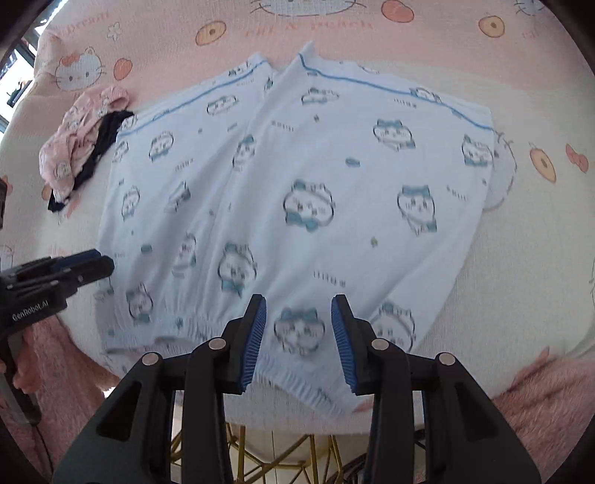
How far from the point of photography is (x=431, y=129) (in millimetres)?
184

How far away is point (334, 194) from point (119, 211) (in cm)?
24.7

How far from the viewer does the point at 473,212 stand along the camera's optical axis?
0.514 feet

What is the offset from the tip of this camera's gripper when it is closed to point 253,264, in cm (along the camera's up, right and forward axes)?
(2.4, -3.3, 4.5)

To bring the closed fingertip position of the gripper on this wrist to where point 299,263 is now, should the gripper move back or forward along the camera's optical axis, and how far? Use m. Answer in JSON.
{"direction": "forward", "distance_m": 0.042}

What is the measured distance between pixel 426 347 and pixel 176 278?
0.697 feet

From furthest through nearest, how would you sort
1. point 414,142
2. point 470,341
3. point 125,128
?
point 125,128 → point 414,142 → point 470,341

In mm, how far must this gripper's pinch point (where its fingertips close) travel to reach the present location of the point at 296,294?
37

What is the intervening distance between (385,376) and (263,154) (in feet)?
0.654

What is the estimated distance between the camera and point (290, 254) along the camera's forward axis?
6.85 inches

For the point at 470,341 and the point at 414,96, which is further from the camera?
the point at 414,96

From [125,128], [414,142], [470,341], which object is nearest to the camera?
[470,341]

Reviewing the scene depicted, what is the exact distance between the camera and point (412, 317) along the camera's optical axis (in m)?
0.146

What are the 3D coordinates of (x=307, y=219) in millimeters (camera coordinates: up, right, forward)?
(23, 9, 180)

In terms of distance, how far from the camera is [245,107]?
0.224m

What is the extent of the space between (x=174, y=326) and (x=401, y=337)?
18.2cm

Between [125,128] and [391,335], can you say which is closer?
[391,335]

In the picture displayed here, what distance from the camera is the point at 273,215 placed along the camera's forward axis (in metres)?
0.184

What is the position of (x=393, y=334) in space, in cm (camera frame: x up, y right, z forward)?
(-6.2, 7.0, 14.5)

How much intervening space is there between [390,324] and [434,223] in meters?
0.089

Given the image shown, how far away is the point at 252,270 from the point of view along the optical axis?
173 millimetres

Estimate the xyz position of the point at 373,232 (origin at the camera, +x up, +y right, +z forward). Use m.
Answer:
(0.012, 0.060, 0.169)

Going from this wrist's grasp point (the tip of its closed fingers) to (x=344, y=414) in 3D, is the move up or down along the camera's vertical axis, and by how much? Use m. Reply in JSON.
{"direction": "down", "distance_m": 0.088}

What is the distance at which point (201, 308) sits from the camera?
16.9 cm

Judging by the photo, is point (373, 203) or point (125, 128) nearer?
point (373, 203)

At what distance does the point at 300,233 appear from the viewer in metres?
0.177

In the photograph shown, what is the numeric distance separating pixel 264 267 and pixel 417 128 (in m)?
0.202
